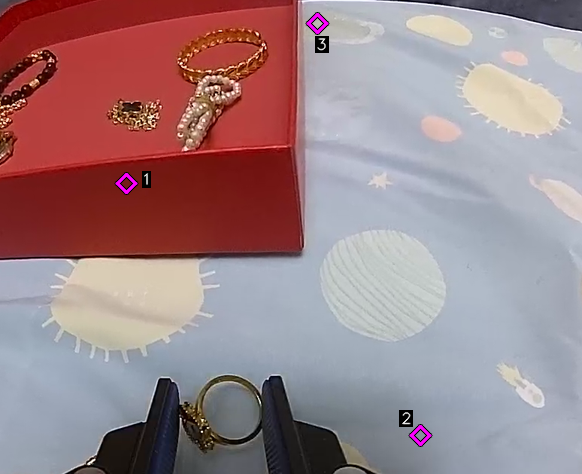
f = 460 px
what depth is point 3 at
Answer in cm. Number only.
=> 30.3
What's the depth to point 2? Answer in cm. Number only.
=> 12.9
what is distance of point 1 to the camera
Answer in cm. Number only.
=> 14.5
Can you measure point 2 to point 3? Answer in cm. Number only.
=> 27.3
